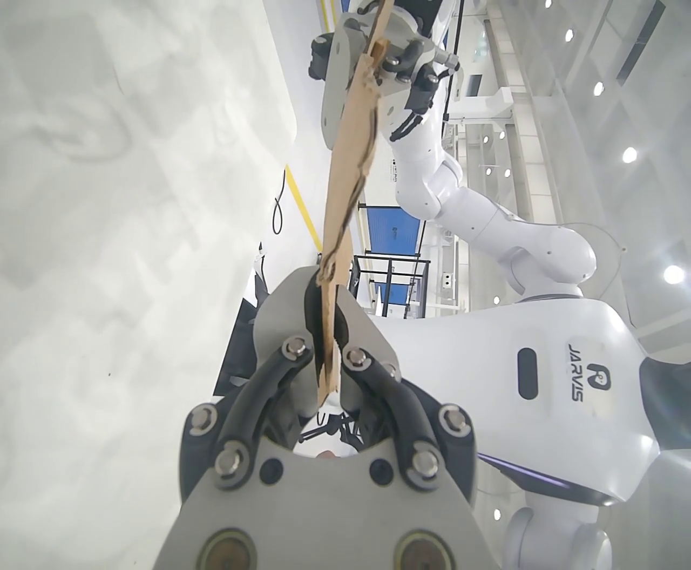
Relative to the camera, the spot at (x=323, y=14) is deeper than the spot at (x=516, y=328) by 1687 millimeters.
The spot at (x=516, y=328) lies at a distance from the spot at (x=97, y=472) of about 538 millimeters.
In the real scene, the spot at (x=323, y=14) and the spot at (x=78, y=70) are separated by 2908 millimeters, point to point.
